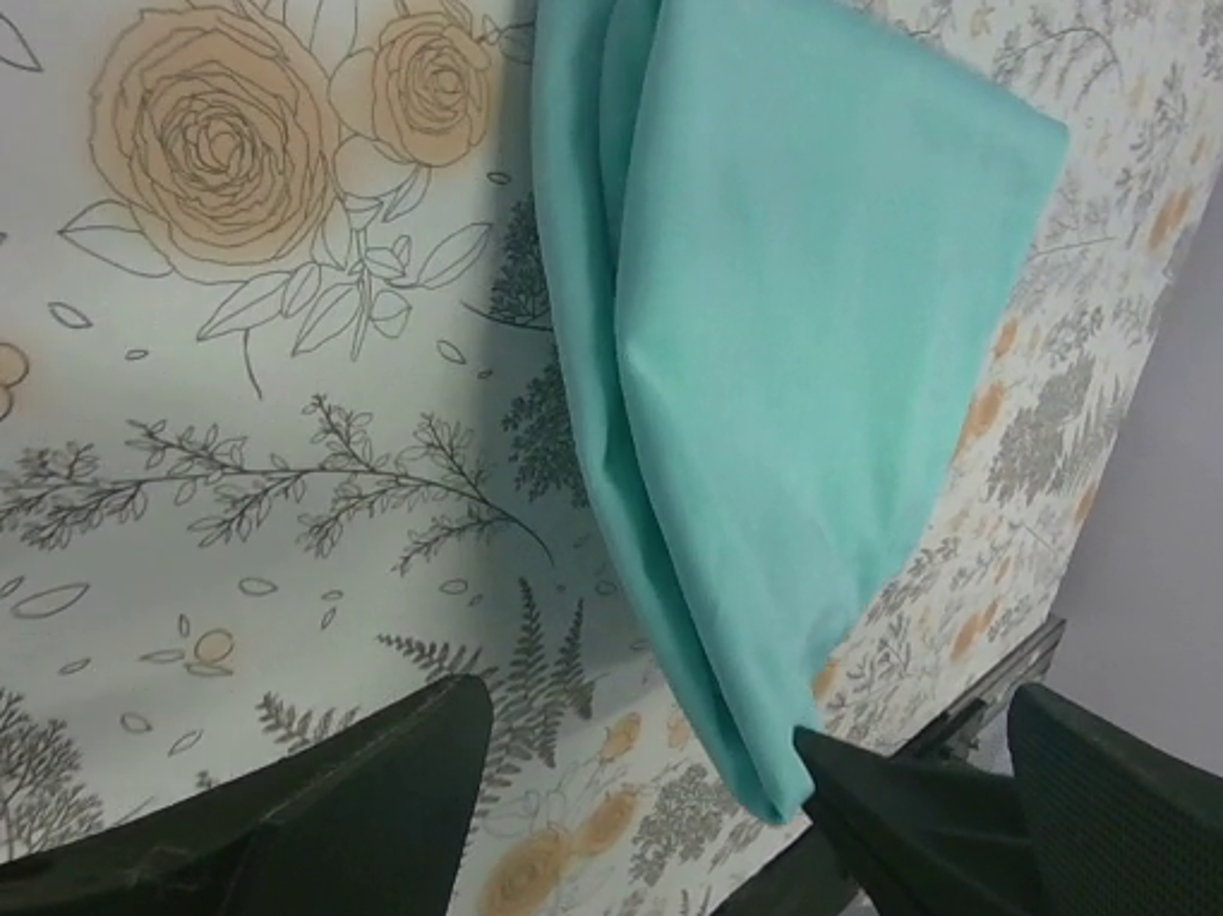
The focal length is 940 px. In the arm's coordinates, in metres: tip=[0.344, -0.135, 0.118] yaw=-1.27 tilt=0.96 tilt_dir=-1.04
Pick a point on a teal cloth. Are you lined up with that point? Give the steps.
Teal cloth: at (792, 205)
Going straight down, the gripper lands at: (350, 489)
Gap right in the image ≈ 0.127 m
Gap up in the image ≈ 0.030 m
Image right, in the arm's axes = (cos(yaw), sin(yaw)) = (cos(-1.27), sin(-1.27)) = (0.296, -0.955)
Image up, in the arm's axes = (-sin(yaw), cos(yaw)) = (0.955, 0.296)
Move = gap right * image right + gap up * image up = 0.127 * (0.296, -0.955) + 0.030 * (0.955, 0.296) = (0.066, -0.112) m
New position = tip + move = (0.344, -0.135) + (0.066, -0.112) = (0.410, -0.247) m
Distance to move = sqrt(0.066^2 + (-0.112)^2) = 0.130 m
Lined up (within 0.02 m)? 0.130 >= 0.02, so no
